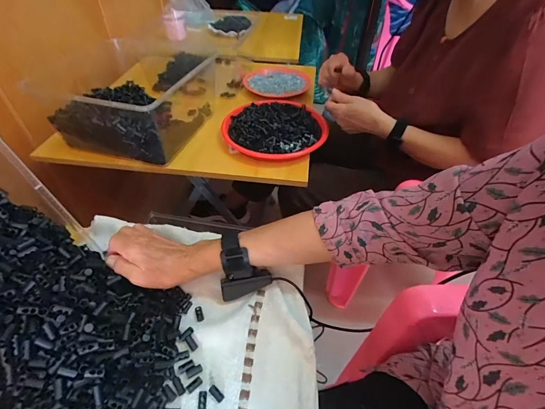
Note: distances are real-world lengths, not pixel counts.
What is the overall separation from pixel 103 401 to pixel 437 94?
72.1 cm

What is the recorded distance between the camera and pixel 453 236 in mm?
278

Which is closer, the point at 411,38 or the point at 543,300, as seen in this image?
the point at 543,300

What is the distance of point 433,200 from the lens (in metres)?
0.282

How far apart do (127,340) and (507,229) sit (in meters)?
0.386

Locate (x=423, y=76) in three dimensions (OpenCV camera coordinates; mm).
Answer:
(320, -270, 636)

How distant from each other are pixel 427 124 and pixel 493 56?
0.147 m

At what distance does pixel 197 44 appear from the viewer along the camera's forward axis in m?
1.197

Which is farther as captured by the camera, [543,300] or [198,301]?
[198,301]

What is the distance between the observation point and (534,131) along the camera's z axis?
0.493 m

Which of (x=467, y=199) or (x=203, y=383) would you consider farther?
(x=203, y=383)

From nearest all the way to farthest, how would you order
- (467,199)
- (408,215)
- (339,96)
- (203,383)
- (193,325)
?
(467,199)
(408,215)
(203,383)
(193,325)
(339,96)

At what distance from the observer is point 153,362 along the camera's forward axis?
0.345 meters

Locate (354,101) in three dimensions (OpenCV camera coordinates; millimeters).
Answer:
(165, -208, 606)

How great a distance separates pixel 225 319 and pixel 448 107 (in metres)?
0.552

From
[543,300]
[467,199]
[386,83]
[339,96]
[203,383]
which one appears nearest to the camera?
[543,300]

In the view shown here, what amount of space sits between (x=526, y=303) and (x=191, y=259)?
0.332m

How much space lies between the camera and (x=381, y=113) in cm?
58.6

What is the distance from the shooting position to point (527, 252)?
0.711 ft

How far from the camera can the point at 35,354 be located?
0.311m

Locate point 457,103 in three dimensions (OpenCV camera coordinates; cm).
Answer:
(35.1, -19.1, 57.0)

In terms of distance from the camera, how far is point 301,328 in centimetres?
38.8

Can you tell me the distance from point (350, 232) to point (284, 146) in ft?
1.117
